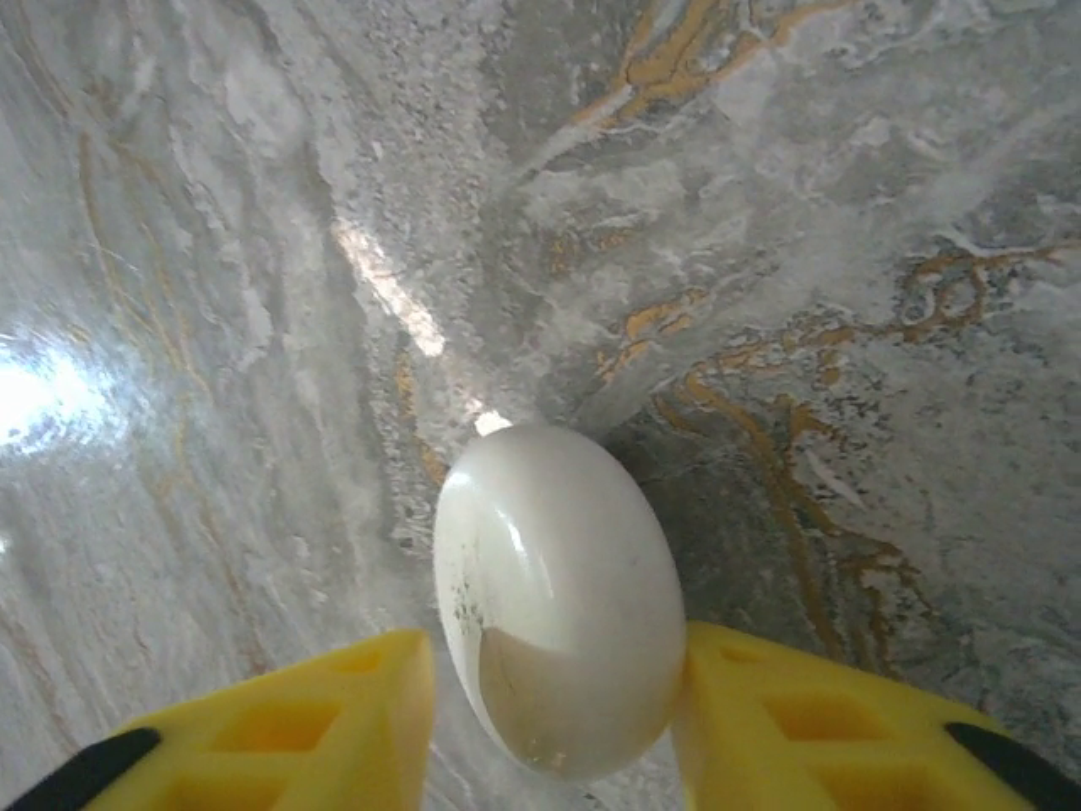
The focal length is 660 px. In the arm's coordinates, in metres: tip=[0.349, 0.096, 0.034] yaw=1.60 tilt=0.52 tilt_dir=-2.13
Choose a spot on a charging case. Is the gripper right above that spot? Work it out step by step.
Charging case: pixel (558, 617)
Going straight down, the gripper lands at: (550, 656)
Gap right in the image ≈ 0.007 m
Gap up in the image ≈ 0.013 m
Image right, in the arm's axes = (cos(yaw), sin(yaw)) = (cos(1.60), sin(1.60)) = (-0.029, 1.000)
Image up, in the arm's axes = (-sin(yaw), cos(yaw)) = (-1.000, -0.029)
Move = gap right · image right + gap up · image up = 0.007 · (-0.029, 1.000) + 0.013 · (-1.000, -0.029) = (-0.013, 0.007) m
Goal = tip + move = (0.349, 0.096) + (-0.013, 0.007) = (0.336, 0.103) m
Distance to move = √((-0.013)² + 0.007²) = 0.015 m
Lined up (within 0.02 m)? 0.015 < 0.02, so yes
